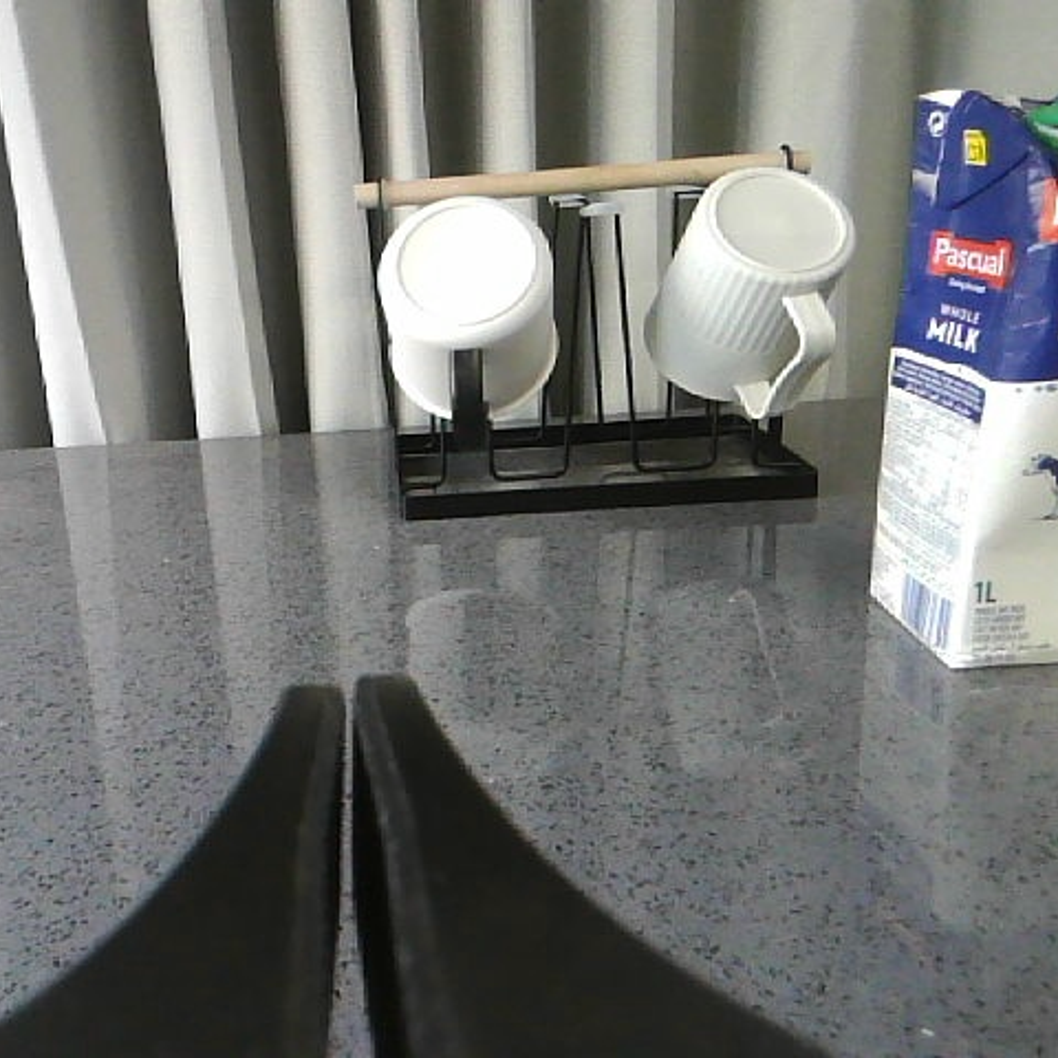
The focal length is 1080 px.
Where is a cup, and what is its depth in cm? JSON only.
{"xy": [739, 329], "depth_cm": 53.7}
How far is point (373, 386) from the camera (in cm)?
77.6
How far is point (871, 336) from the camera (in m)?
0.78
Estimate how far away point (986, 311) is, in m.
0.38
